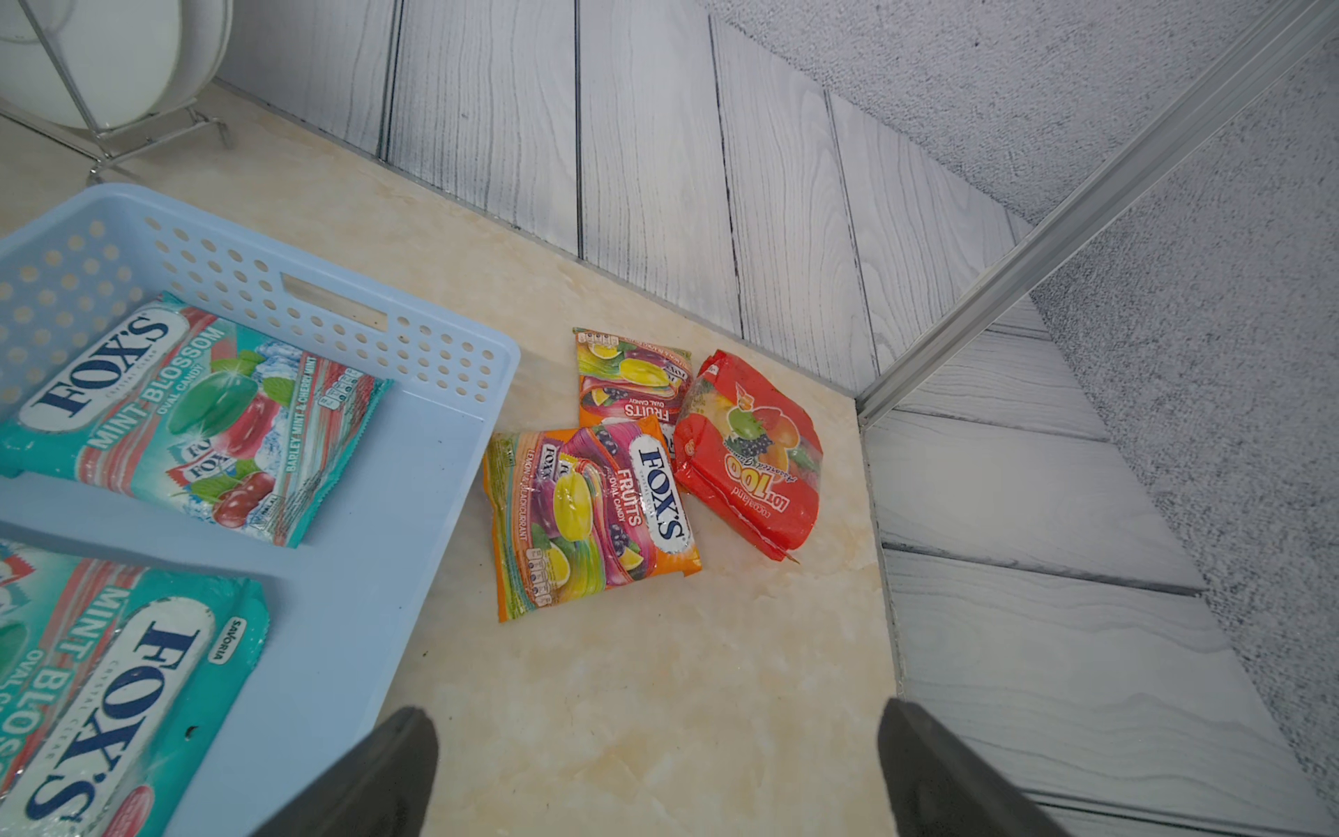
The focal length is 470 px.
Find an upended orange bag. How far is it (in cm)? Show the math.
Location: (746, 440)
Endpoints: (685, 401), (818, 509)
Span in the image = √((818 - 685)² + (509 - 401)²) = 171 px
True span ≈ 14.7 cm
Distance from the camera = focal length × true span / span in the image = 470 × 14.7 / 171 = 40.4 cm
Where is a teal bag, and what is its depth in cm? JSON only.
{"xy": [127, 646], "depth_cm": 22.2}
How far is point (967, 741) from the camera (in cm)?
40.5
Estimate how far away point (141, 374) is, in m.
0.28
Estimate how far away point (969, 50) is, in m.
0.40
